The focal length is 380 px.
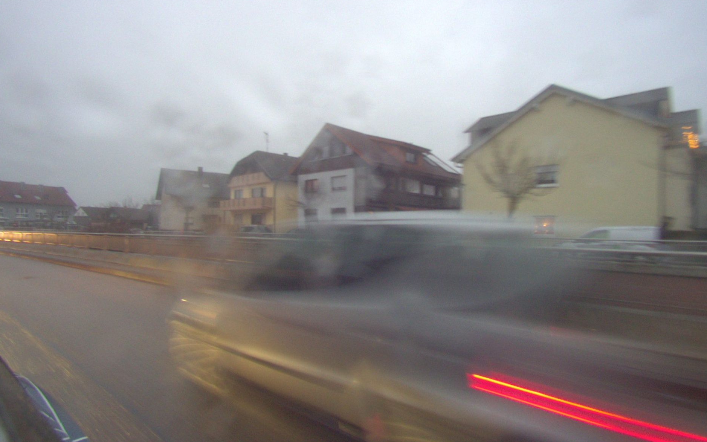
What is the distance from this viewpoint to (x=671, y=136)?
18.7m

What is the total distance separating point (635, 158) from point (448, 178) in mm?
20607

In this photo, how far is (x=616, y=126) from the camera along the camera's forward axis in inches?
769

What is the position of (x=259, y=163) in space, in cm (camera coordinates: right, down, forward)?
(-1036, -612, 4100)

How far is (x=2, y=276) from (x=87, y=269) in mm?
2366

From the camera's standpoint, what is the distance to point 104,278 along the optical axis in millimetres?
11558

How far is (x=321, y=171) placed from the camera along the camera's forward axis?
34.2 meters

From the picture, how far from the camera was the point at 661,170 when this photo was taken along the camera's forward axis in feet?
60.2

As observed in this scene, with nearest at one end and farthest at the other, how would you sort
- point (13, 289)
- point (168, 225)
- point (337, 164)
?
point (13, 289), point (337, 164), point (168, 225)

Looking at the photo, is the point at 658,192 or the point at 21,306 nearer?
the point at 21,306

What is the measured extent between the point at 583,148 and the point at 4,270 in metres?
26.7

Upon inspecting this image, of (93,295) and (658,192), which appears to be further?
(658,192)

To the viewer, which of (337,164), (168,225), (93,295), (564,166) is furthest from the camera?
(168,225)

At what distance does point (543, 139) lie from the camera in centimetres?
2173

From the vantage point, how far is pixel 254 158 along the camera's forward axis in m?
42.3

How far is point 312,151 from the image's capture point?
34689 millimetres

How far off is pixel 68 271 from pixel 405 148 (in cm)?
2596

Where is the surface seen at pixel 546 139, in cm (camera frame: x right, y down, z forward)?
(1102, -450, 2167)

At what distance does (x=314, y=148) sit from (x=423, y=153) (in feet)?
33.2

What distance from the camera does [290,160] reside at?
151 feet

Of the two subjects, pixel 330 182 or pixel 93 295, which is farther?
pixel 330 182

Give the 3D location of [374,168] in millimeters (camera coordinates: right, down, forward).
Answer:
(1625, -4013, 29677)

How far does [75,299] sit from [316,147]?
90.6ft
